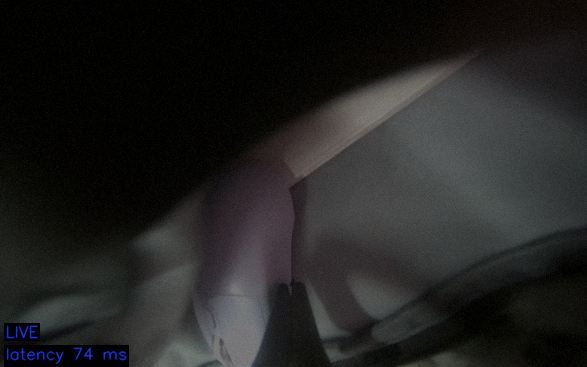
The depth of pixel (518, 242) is 8 cm.
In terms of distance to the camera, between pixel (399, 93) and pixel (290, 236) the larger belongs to pixel (290, 236).
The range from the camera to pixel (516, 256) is 8 cm.
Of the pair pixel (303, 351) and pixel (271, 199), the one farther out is pixel (271, 199).
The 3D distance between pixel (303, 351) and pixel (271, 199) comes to 5 cm.
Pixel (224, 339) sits 9 cm from the camera.
